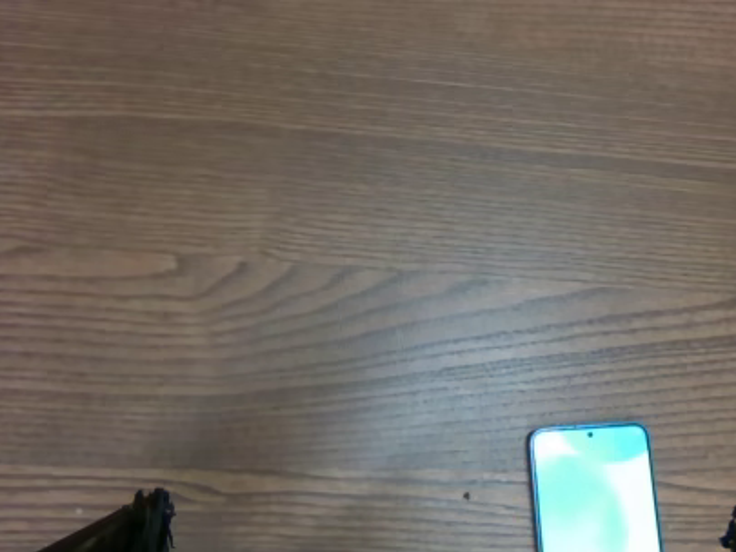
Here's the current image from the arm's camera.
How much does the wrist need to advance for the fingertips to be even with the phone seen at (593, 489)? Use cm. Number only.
20.2
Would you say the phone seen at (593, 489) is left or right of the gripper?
right
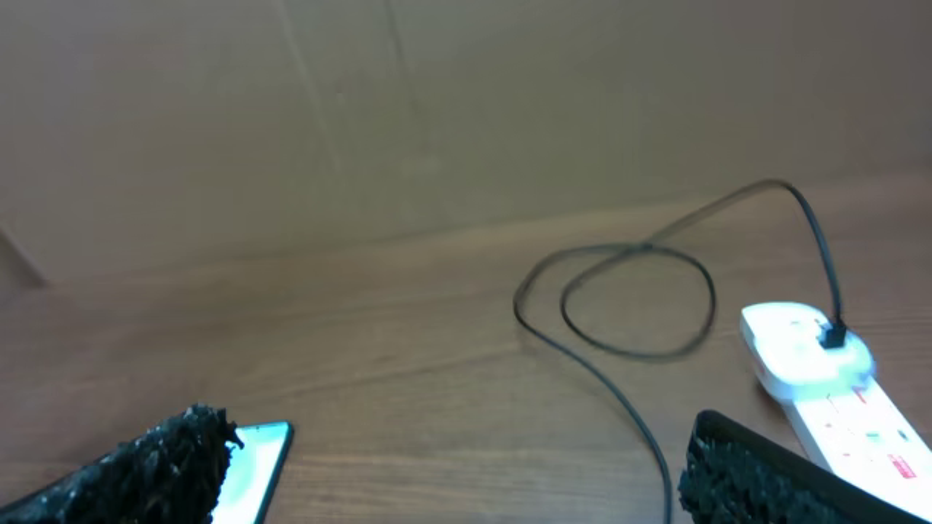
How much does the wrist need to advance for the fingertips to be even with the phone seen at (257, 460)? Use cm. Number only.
25.1
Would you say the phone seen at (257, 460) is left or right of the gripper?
left
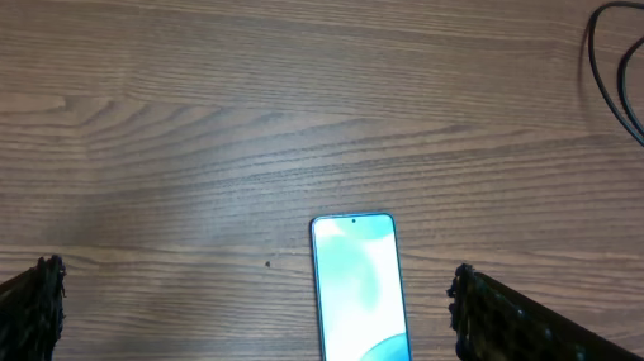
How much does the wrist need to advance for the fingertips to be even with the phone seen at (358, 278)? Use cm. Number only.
19.2
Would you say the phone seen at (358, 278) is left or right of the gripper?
right
